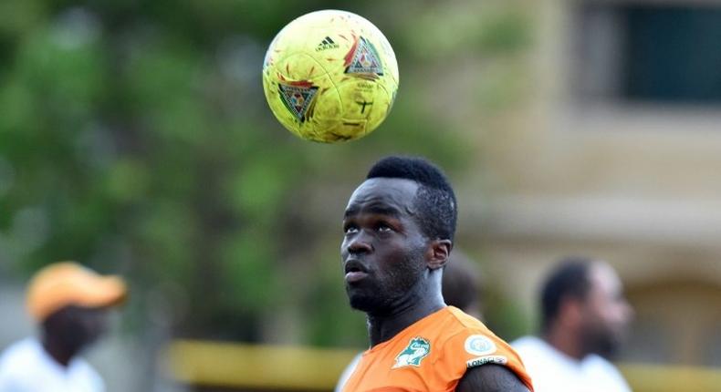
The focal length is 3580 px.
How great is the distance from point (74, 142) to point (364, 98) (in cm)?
2064

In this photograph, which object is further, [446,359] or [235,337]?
[235,337]

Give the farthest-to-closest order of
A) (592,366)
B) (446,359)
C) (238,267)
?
(238,267) > (592,366) > (446,359)

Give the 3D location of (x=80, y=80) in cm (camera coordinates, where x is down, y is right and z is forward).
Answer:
(-100, -241, 3086)

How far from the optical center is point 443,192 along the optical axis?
1164 centimetres

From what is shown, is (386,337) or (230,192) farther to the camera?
(230,192)

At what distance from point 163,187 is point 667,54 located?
798 centimetres

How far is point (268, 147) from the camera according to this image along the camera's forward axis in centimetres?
3328

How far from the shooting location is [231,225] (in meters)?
34.7

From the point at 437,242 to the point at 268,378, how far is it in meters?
17.7

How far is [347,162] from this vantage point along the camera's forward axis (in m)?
37.5

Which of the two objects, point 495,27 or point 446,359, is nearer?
point 446,359

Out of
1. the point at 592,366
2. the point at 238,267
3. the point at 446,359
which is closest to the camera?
the point at 446,359

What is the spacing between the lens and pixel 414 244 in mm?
11383

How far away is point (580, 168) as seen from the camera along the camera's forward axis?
3906 centimetres

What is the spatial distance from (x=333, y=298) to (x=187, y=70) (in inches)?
112

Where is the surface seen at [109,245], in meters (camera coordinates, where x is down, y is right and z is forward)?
(0.46, -2.33, 33.25)

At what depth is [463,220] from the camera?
124ft

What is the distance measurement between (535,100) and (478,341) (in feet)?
91.2

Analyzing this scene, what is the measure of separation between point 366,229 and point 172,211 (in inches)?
846

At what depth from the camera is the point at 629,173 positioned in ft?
127

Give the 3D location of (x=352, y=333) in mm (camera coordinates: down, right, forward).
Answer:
(1242, -70, 32375)

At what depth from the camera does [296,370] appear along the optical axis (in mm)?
29234
